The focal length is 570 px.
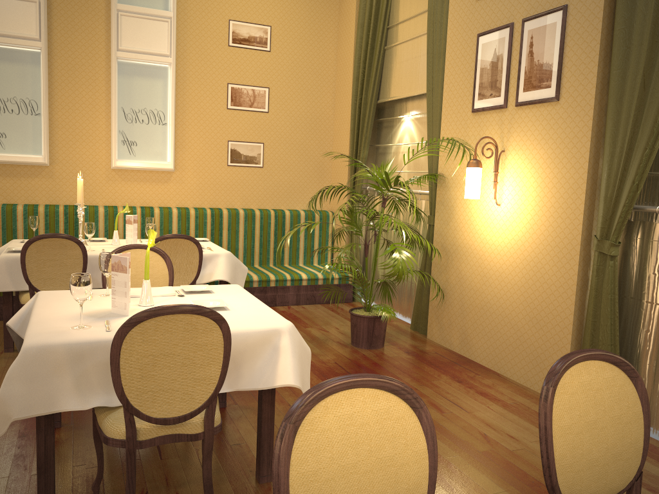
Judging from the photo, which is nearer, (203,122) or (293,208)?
(203,122)

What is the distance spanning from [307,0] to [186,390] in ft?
19.1

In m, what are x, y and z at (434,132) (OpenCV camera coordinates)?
(0.96, -1.04, 5.18)

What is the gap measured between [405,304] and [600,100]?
2970 mm

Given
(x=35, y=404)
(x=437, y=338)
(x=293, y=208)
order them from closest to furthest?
(x=35, y=404)
(x=437, y=338)
(x=293, y=208)

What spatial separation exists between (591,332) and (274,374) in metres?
2.21

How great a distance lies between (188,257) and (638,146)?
126 inches

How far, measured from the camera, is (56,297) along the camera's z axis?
116 inches

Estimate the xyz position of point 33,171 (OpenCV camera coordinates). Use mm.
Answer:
(-3056, -781, 5898)

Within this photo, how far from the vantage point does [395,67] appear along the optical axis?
19.8 ft

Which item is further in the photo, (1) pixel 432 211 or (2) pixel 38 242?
(1) pixel 432 211

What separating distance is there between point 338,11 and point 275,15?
0.81 meters

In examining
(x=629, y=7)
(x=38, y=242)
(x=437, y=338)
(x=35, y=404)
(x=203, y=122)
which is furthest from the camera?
(x=203, y=122)

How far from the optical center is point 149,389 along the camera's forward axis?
2.11m

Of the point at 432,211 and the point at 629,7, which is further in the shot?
the point at 432,211

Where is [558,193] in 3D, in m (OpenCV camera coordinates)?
(1.54, -0.36, 3.82)

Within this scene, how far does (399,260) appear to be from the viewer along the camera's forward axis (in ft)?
15.1

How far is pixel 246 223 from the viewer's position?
21.9 feet

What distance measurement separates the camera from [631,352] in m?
3.53

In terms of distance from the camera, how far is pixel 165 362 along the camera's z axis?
6.91ft

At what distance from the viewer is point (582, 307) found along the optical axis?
374 centimetres

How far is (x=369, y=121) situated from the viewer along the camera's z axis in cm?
641

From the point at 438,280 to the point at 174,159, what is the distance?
326 cm
